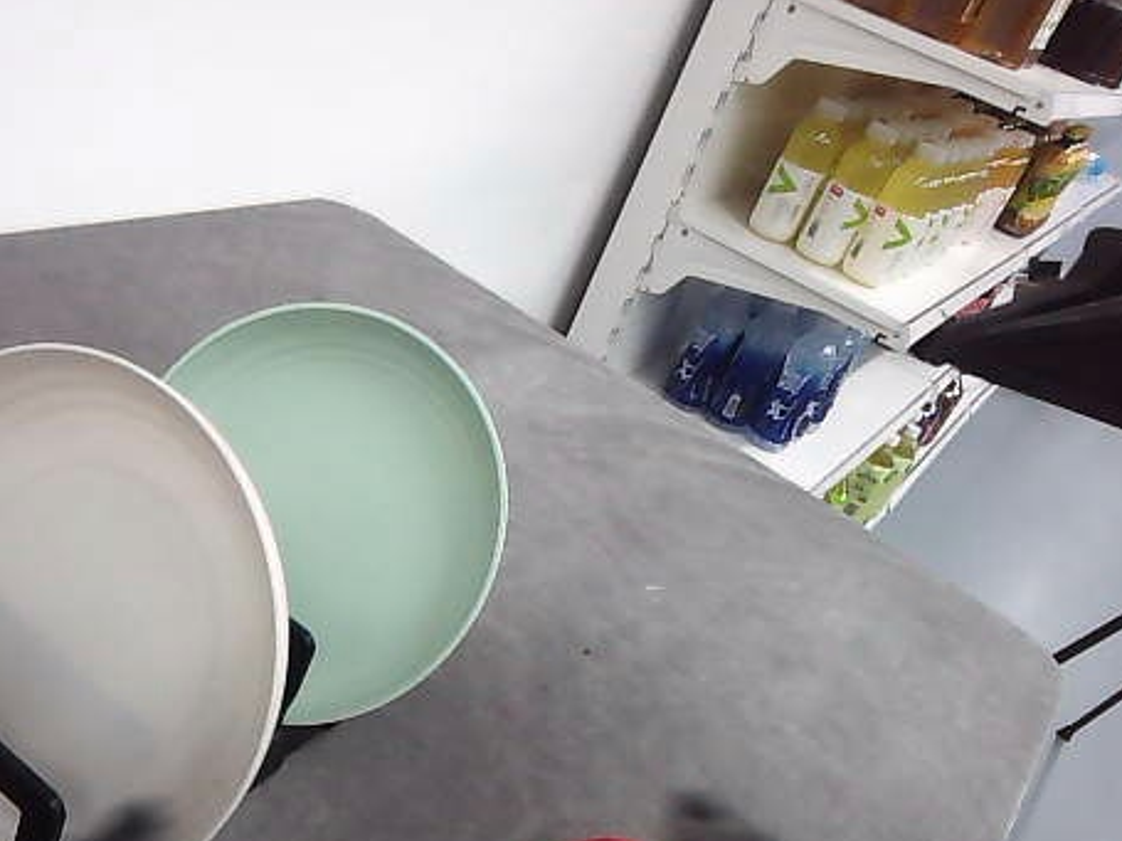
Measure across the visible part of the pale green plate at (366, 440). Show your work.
Physical span ≈ 19.5 cm
Opposite edges: (296, 305), (426, 677)
Apparent span = √((426 − 296)² + (677 − 305)²) = 394 px
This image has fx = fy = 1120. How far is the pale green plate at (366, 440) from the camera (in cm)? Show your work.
Depth = focal length × physical span / apparent span = 1120 × 19.5 / 394 = 55.4 cm
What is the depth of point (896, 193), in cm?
153.8
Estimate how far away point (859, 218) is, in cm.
157.3
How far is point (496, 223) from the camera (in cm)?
148.5
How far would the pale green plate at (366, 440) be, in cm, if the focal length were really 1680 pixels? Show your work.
Depth = focal length × physical span / apparent span = 1680 × 19.5 / 394 = 83.1 cm
